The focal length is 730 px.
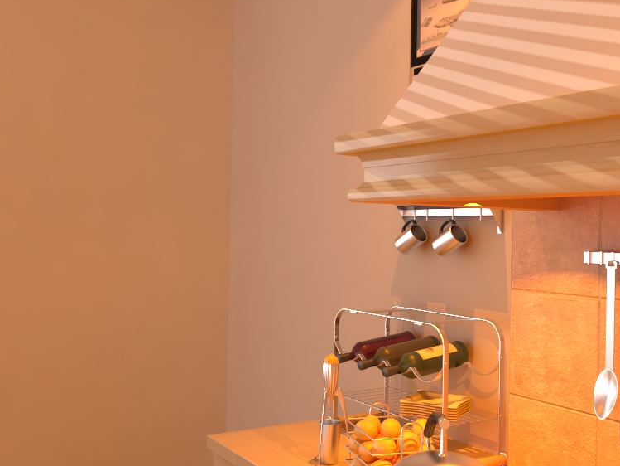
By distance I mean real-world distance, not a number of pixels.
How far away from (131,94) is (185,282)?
880mm

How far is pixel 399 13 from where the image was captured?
2.43 meters

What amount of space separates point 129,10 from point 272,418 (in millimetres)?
1890

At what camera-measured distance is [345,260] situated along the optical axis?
2684 millimetres

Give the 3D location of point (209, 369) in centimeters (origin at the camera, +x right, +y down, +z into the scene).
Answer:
(-48, 64, 349)

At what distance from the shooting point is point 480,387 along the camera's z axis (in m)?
2.09

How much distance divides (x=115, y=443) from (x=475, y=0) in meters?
2.59

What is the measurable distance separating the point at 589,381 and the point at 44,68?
249 centimetres

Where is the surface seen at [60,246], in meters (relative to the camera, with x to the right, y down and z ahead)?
(-1.05, 0.06, 3.13)

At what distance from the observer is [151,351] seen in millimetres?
3340

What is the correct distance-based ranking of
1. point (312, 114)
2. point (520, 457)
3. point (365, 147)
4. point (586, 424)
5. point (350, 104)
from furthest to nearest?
1. point (312, 114)
2. point (350, 104)
3. point (520, 457)
4. point (586, 424)
5. point (365, 147)

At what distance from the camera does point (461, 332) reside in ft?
7.07

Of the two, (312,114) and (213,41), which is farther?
(213,41)

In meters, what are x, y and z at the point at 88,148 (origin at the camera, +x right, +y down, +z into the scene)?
(-0.95, -0.36, 3.19)

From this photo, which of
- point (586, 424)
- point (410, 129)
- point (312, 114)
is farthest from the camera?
point (312, 114)

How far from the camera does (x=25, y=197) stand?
120 inches

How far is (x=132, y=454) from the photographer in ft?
10.8

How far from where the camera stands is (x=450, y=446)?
2103mm

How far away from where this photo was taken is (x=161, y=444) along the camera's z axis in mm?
3369

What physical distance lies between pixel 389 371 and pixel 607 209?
727 millimetres

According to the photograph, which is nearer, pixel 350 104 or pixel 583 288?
pixel 583 288

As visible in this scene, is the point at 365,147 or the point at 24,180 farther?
the point at 24,180

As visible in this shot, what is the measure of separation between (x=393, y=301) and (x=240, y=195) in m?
1.24
